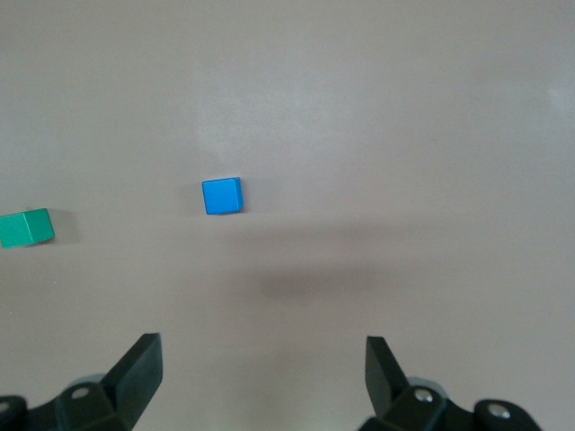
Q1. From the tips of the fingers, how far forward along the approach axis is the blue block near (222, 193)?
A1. About 35.7 centimeters

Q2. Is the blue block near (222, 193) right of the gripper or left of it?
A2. Left

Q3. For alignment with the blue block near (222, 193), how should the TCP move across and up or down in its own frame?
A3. 8.5 centimeters to the left and 5.3 centimeters up

